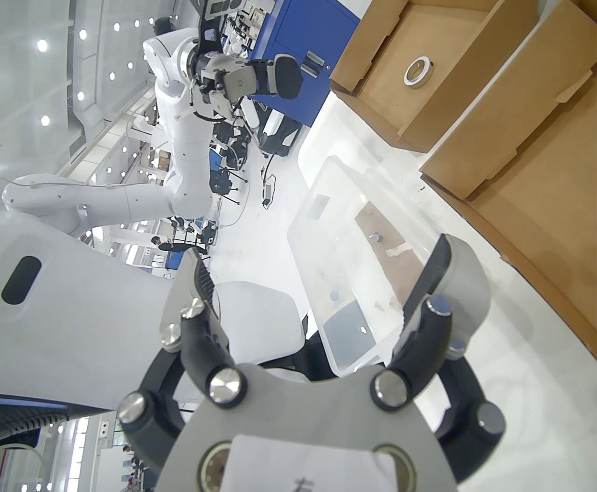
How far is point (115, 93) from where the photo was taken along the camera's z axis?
4640mm

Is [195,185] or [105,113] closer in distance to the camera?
[195,185]

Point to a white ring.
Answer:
(418, 72)

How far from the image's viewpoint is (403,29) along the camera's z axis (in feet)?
1.391

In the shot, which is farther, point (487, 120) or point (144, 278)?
point (144, 278)

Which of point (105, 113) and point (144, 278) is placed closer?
point (144, 278)

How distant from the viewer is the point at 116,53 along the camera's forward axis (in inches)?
167.25

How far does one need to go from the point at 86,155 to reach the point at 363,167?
606.8 cm

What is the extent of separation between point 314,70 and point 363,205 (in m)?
1.107

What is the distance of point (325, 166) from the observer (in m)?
0.409

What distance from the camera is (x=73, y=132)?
12.541ft

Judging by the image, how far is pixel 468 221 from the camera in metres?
0.222

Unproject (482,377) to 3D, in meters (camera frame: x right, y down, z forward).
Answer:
(0.193, 0.153, 0.230)

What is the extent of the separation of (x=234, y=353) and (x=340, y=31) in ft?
4.900

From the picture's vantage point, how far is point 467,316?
0.073 meters

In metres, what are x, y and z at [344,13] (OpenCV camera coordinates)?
(0.205, -1.140, 1.063)

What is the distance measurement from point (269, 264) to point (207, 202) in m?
1.972

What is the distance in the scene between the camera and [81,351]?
0.259 m
